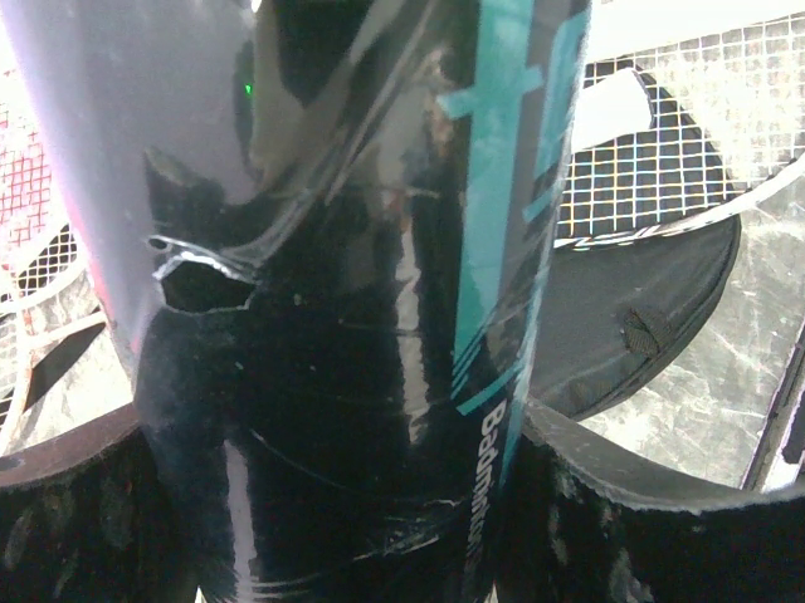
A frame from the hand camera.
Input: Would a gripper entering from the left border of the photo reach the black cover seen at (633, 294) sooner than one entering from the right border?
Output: no
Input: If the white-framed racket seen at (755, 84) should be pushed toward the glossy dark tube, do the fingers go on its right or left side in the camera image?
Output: right
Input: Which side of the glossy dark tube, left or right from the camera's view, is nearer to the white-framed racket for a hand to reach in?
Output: right
